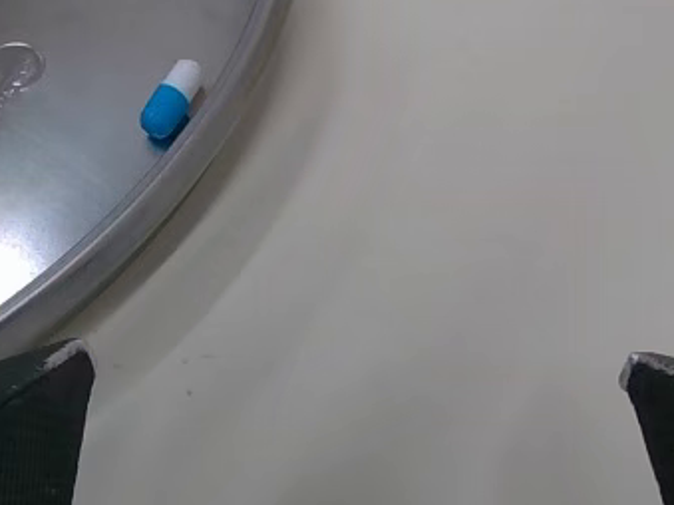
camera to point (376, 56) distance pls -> 18.3 cm
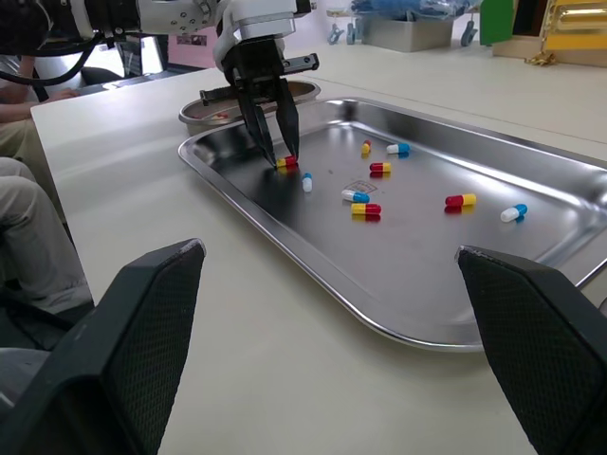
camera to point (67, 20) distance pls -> 29.9 cm
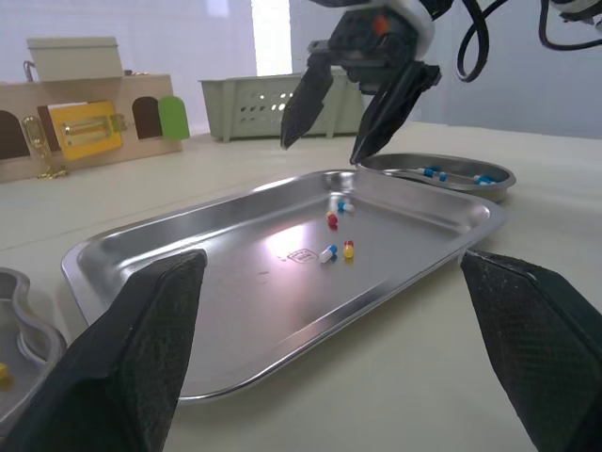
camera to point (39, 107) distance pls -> 52.0 cm
